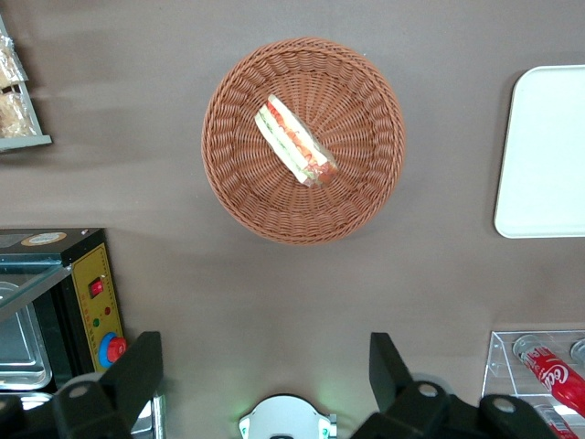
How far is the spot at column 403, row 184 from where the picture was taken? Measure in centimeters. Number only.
57.9
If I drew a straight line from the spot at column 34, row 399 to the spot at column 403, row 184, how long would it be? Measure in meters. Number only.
0.717
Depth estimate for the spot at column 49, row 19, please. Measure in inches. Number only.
20.4
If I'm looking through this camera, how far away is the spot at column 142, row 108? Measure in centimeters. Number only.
55.3
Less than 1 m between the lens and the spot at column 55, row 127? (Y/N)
Y.
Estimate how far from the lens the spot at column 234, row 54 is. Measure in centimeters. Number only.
52.5
